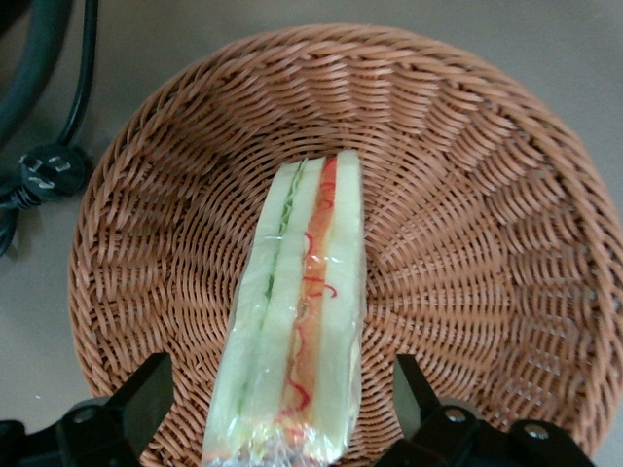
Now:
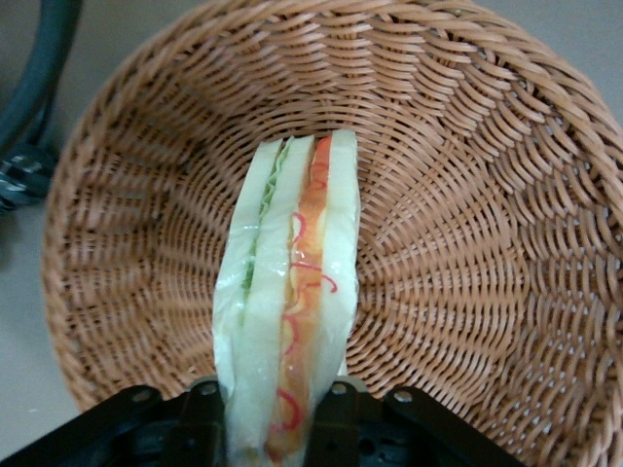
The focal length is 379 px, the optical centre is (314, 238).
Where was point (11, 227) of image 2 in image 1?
[33, 220]
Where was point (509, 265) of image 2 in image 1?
[498, 288]
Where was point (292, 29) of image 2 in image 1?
[321, 67]
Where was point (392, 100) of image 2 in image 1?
[404, 133]
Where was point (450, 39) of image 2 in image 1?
[460, 89]
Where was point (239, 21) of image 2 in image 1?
[276, 57]
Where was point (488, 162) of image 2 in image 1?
[485, 196]
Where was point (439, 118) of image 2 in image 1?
[444, 152]
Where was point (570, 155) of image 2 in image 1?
[557, 197]
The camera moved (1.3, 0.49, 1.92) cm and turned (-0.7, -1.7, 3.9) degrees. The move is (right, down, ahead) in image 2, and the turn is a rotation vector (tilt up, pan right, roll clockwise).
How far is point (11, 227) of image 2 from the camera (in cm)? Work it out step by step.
In image 1: (33, 220)
Lens distortion: small
With the camera's turn undone = (33, 220) rotated by (0.7, 1.7, -3.9) degrees = (49, 234)
Parallax in x = 49 - 11 = 38 px
Pixels from centre = 49 - 314 = -265 px
Depth = (focal length * move right - pixels from centre * move ahead) / parallax = (379 * 1.3 - (-265) * 1.92) / 38 = (492.7 - (-508.8)) / 38 = 1001.5 / 38 = 26.4 cm
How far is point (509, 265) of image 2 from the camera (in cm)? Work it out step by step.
In image 1: (498, 288)
Lens distortion: small
With the camera's turn undone = (498, 288) rotated by (0.7, 1.7, -3.9) degrees = (515, 271)
Parallax in x = 515 - 509 = 6 px, too small to triangulate
Depth by eye ≈ 19.4 cm
